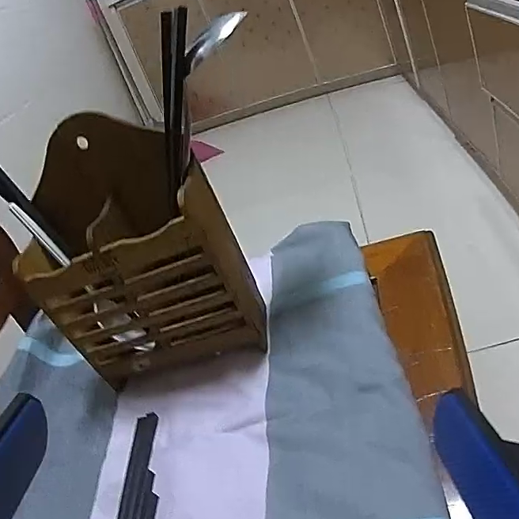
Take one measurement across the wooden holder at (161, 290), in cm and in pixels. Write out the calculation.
Actual size ≈ 20.4 cm
Opposite edges: (62, 123), (177, 366)
Size in the image = √((177 - 62)² + (366 - 123)²) = 269 px
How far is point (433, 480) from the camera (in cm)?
22.3
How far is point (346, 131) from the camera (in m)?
1.77
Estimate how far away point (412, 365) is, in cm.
30.1
